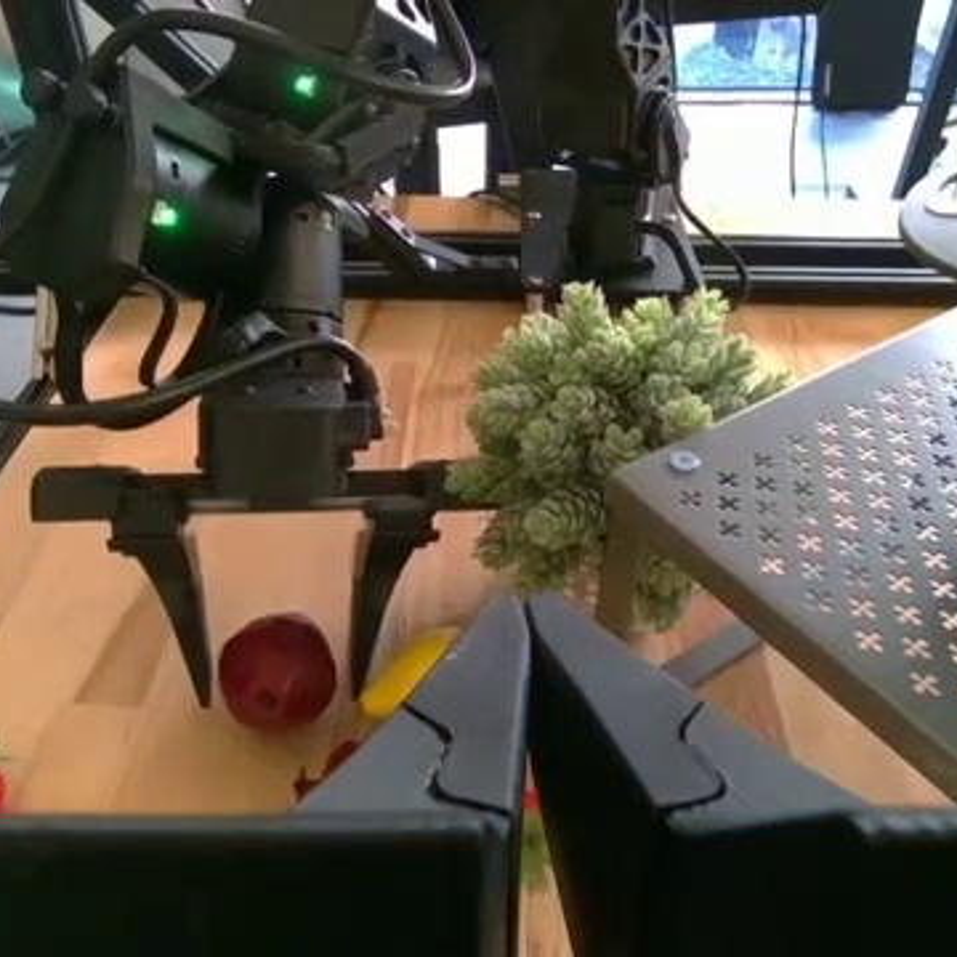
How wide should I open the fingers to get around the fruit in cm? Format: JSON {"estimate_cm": 4.5}
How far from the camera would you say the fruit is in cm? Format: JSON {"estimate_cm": 33.2}
